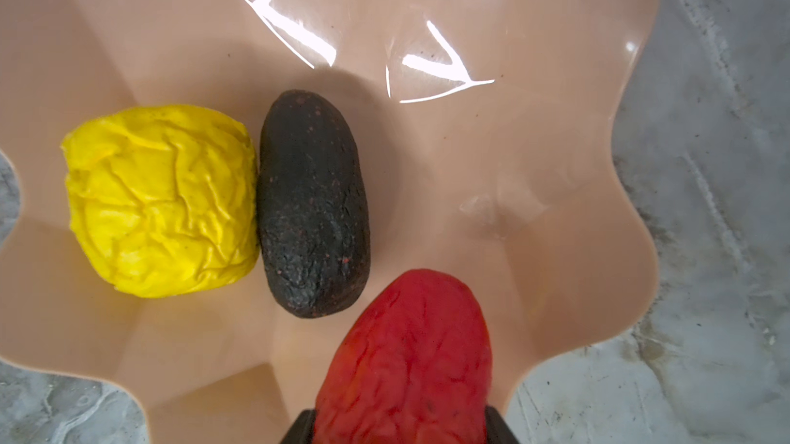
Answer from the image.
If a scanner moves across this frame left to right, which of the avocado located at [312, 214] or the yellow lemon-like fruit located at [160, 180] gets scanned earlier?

the yellow lemon-like fruit

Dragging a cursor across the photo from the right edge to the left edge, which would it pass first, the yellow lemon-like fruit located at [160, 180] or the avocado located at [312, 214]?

the avocado

